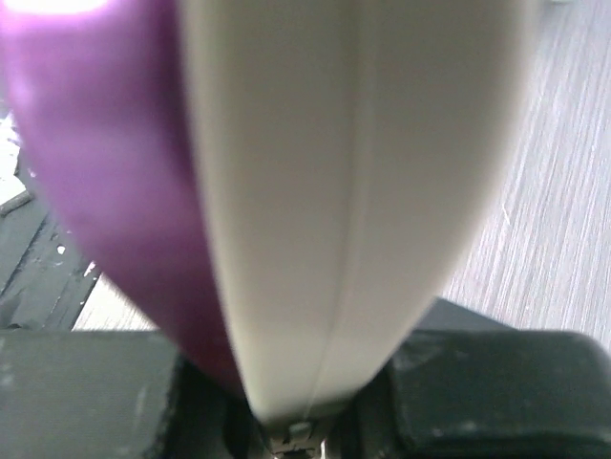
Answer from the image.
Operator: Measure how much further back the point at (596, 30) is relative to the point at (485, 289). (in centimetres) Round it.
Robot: 10 centimetres
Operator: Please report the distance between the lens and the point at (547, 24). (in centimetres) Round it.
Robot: 50 centimetres
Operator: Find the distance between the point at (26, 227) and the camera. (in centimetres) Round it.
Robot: 32 centimetres
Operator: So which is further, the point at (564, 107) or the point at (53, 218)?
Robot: The point at (564, 107)
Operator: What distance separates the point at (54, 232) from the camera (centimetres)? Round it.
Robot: 32 centimetres
